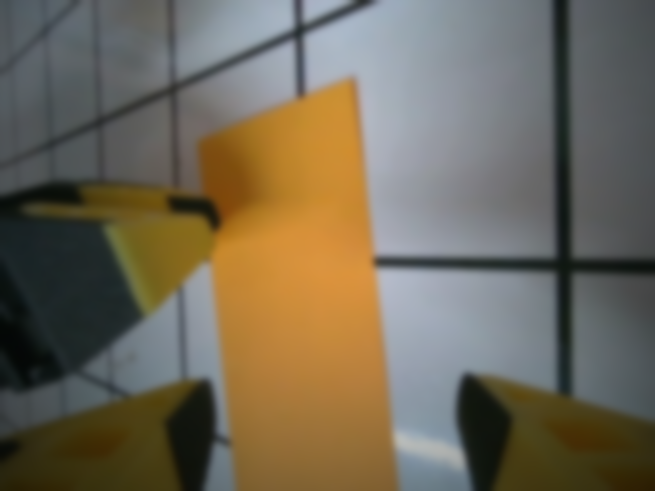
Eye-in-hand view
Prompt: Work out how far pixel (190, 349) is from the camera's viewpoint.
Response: roughly 23.6 cm

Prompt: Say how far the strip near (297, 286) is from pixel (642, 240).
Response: roughly 12.5 cm

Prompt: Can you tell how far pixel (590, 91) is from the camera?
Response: roughly 11.1 cm

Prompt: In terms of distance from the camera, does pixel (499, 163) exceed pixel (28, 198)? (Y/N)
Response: N

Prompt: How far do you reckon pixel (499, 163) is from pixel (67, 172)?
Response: roughly 35.1 cm

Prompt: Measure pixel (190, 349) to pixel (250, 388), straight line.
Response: roughly 5.3 cm

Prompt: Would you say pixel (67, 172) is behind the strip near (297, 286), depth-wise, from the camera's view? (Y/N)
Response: Y

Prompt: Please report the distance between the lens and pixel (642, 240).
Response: roughly 10.6 cm

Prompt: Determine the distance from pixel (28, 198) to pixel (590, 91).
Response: roughly 21.2 cm

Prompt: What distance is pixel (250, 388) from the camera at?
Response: roughly 20.5 cm

